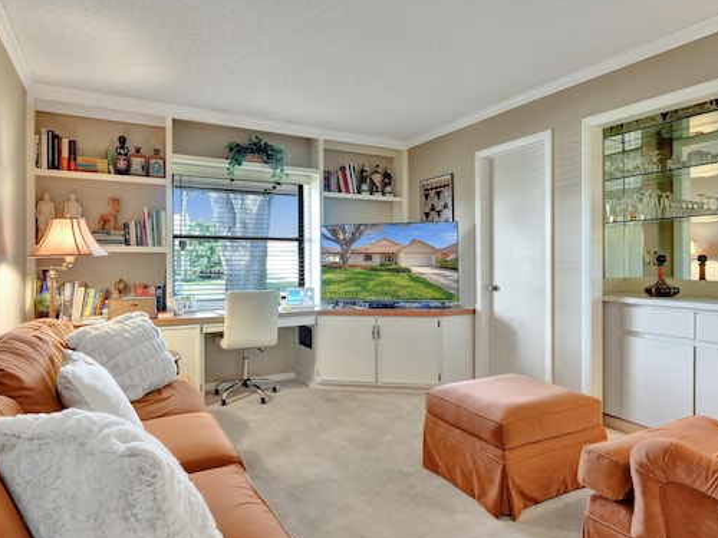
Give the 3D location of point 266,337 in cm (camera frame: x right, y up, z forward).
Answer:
(-79, -58, 379)

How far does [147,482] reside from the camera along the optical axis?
0.82 m

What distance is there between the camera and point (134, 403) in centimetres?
211

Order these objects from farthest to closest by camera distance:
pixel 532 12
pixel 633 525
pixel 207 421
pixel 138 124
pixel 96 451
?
1. pixel 138 124
2. pixel 532 12
3. pixel 207 421
4. pixel 633 525
5. pixel 96 451

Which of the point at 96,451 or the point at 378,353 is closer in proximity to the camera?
the point at 96,451

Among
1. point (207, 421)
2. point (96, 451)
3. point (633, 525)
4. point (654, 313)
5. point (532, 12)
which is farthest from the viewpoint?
point (654, 313)

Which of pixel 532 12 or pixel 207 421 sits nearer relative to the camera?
pixel 207 421

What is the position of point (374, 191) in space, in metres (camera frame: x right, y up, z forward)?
(0.15, 0.84, 4.96)

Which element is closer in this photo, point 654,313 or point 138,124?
point 654,313

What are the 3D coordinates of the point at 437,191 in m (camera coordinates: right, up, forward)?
(0.78, 0.78, 4.63)

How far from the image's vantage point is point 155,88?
11.1 ft

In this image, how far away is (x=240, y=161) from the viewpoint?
406 cm

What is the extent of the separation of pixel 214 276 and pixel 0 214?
1.99 meters

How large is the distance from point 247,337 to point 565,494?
8.05 feet

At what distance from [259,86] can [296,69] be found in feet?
1.39

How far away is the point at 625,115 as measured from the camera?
10.1 ft

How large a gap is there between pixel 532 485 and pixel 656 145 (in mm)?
2611

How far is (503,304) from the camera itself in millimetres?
4057

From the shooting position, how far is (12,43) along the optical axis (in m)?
2.58

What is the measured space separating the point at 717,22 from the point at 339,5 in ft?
6.73

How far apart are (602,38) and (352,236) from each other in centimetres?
242

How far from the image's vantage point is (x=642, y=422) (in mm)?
3028

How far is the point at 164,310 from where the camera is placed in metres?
3.79
